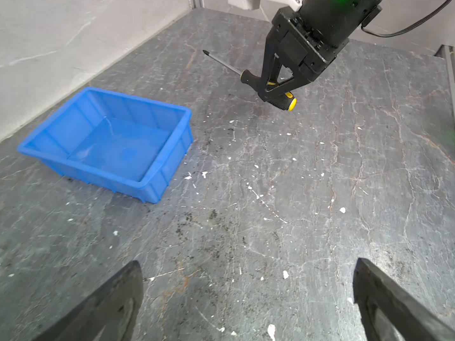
What's the camera depth reading for the screwdriver at (285, 101)? Answer: Roughly 27.2 cm.
Which way is the screwdriver at (285, 101) from the gripper, left or right? Answer: Right, no doubt.
